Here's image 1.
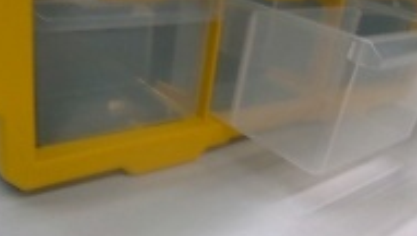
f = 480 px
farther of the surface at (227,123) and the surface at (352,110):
surface at (227,123)
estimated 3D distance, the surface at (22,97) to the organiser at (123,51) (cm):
6.4
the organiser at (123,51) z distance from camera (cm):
26.3
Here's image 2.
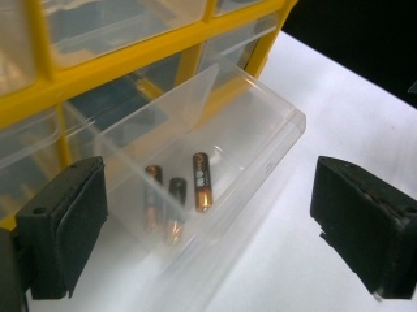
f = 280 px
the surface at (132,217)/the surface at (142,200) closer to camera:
surface at (142,200)
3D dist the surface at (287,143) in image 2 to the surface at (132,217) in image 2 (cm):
11.0
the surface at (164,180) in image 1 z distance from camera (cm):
27.4
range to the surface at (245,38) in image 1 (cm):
29.3
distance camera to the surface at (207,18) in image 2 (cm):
20.1
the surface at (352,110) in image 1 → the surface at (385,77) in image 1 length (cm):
2.8
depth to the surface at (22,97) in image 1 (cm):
22.4
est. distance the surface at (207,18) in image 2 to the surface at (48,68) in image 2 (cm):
12.1
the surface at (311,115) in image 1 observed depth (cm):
27.1
